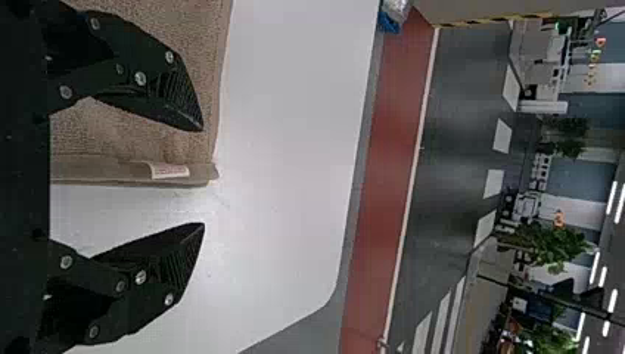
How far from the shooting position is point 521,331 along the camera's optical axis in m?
10.275

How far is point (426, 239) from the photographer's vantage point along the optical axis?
3556 millimetres

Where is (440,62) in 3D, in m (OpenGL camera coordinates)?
(1.129, 1.040, -2.931)

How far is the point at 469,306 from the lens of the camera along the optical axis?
6.236m

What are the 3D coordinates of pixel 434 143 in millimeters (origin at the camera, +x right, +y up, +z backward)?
(1159, 316, -3172)

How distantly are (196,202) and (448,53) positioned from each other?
336.4 centimetres

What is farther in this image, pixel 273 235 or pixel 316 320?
pixel 316 320

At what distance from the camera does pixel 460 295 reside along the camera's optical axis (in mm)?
5633

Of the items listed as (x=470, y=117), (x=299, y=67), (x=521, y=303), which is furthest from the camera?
(x=521, y=303)

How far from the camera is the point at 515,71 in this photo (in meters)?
6.212

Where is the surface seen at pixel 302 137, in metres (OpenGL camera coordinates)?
(-0.016, 0.042, -0.353)

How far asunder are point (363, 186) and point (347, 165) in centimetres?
175.0

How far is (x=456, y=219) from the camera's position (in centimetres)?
451.6

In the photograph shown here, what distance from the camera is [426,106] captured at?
2.850 meters

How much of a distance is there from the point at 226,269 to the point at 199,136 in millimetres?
130

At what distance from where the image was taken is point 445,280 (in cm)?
464.1

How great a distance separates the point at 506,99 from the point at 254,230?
704.0 cm

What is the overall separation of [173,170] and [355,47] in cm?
27.8

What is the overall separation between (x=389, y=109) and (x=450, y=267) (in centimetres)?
341.0

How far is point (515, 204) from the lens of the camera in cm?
788.1

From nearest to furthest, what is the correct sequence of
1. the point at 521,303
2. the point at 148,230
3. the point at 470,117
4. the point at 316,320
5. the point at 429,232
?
the point at 148,230 < the point at 316,320 < the point at 429,232 < the point at 470,117 < the point at 521,303

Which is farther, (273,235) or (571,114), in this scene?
(571,114)

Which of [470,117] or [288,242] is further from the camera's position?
[470,117]
